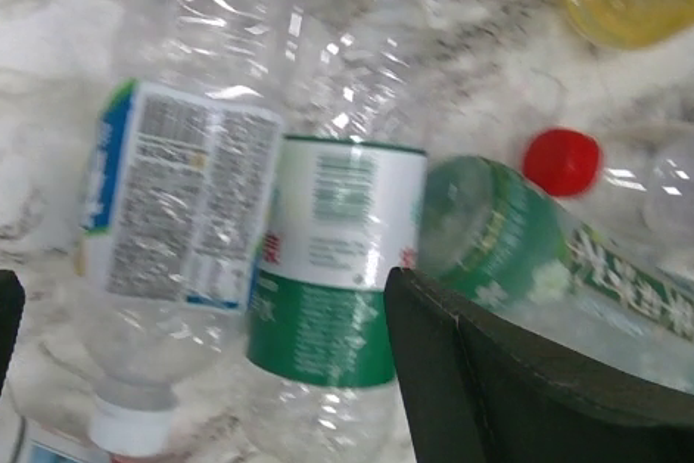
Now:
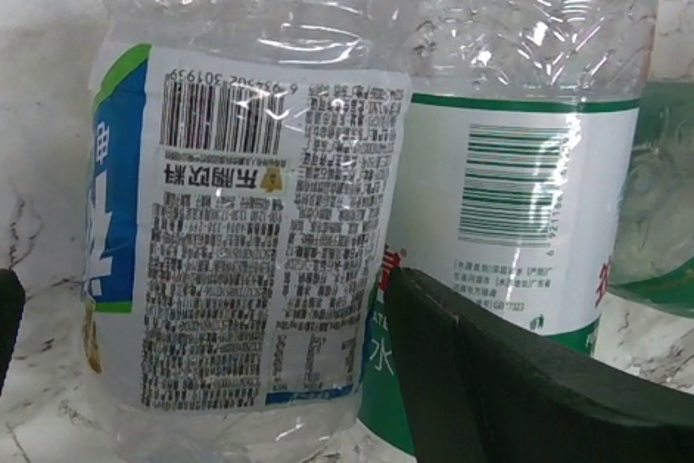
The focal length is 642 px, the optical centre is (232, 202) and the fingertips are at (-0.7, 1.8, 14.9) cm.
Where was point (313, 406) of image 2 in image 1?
[214, 311]
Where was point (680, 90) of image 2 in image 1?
[464, 158]
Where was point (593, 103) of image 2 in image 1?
[391, 146]
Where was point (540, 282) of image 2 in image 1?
[360, 253]
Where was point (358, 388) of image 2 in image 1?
[245, 311]
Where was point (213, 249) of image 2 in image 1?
[162, 196]
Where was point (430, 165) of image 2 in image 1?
[295, 176]
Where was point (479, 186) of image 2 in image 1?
[323, 189]
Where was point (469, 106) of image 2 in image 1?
[317, 142]
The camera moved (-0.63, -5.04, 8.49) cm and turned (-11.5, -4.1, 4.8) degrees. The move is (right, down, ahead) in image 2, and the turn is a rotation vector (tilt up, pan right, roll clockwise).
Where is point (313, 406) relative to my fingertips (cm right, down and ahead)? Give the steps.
In image 1: (214, 311)
Lens distortion: small
With the camera's turn undone = (214, 311) rotated by (11.5, 4.1, -4.8) degrees = (264, 180)
Shift in y = 180 − 406 = -226 px
Pixels from centre = 180 − 202 = -22 px
Depth = (focal length × move down − pixels from centre × move ahead) ÷ shift = (642 × (-5.04) − (-22) × 8.49) ÷ (-226) = (-3235.68 − (-186.78)) ÷ (-226) = -3048.9 ÷ (-226) = 13.5 cm
Right of the camera = (x − centre x) × depth ÷ focal length = (313 − 232) × 13.5 ÷ 642 = 1.7 cm
Down from the camera = (y − centre y) × depth ÷ focal length = (406 − 202) × 13.5 ÷ 642 = 4.3 cm
From the fingertips = (right, down, depth) − fingertips = (1.7, 4.3, 13.5) − (-0.7, 1.8, 14.9) = (2.4, 2.5, -1.4) cm
Between the fingers? maybe
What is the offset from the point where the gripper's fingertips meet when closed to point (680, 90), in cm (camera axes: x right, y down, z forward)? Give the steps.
In image 1: (464, 158)
Lens distortion: small
With the camera's turn undone = (464, 158) rotated by (11.5, 4.1, -4.8) degrees = (517, -1)
Shift in x = 517 − 680 = -163 px
Pixels from centre = 517 − 232 = 285 px
Depth = (focal length × move right − pixels from centre × move ahead) ÷ shift = (642 × (-0.63) − 285 × 8.49) ÷ (-163) = (-404.46 − 2419.65) ÷ (-163) = -2824.11 ÷ (-163) = 17.3 cm
Right of the camera ≈ 12.2 cm
Down from the camera ≈ -3.1 cm
From the fingertips = (right, down, depth) − fingertips = (12.2, -3.1, 17.3) − (-0.7, 1.8, 14.9) = (12.9, -4.9, 2.4) cm
Between the fingers? no
